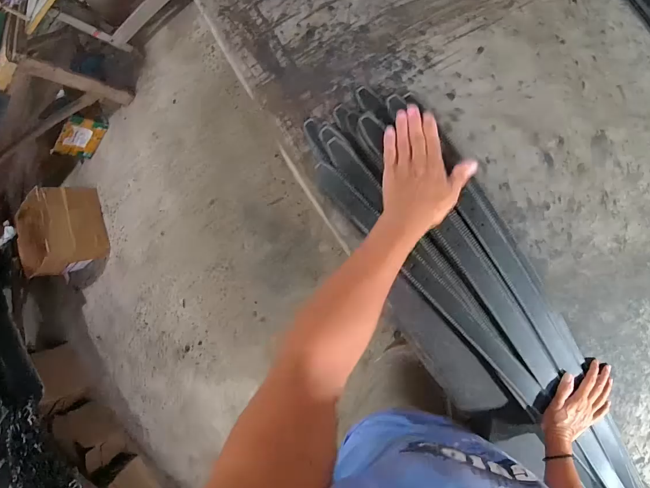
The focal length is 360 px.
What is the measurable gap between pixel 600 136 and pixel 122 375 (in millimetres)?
2254

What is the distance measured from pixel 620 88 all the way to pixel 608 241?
0.893 feet

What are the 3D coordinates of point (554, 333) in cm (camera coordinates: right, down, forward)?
(35.3, 14.5, 45.8)

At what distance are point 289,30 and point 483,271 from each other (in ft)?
1.61

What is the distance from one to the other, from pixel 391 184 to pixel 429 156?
0.217 ft

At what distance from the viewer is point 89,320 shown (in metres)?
1.76

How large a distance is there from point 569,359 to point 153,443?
227.1 cm

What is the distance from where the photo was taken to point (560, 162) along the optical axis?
1.481 feet

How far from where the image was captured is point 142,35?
139.3cm

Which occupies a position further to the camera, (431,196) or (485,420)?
(485,420)

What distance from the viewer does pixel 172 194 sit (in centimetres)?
148.9

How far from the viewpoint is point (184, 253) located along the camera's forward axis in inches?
58.94

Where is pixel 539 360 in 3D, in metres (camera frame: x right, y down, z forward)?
(0.327, 0.186, 0.459)

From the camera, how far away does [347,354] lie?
1.189 ft

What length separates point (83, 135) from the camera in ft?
4.90

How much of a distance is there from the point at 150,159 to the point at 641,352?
1.88 metres

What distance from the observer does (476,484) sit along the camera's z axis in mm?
228

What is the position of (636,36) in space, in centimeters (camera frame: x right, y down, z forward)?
(54.4, -39.0, 37.2)

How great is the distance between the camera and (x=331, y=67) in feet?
1.66

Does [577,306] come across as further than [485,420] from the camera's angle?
No
